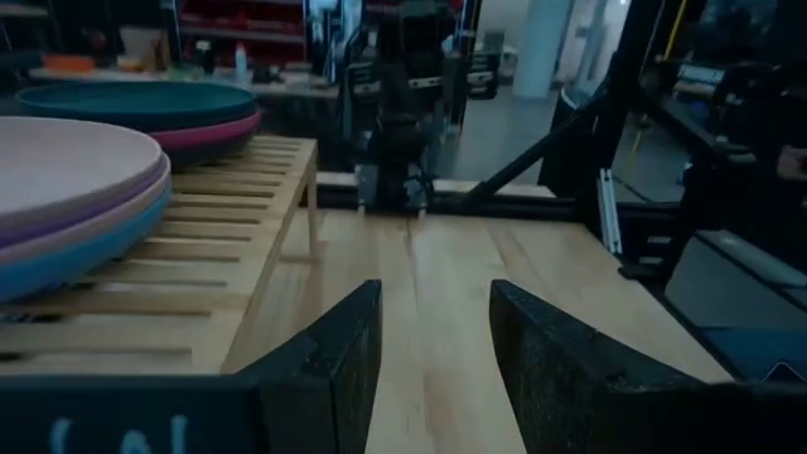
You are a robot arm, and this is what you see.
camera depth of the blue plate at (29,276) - 18.1 cm
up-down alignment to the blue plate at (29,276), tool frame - 2.6 cm down
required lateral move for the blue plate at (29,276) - left
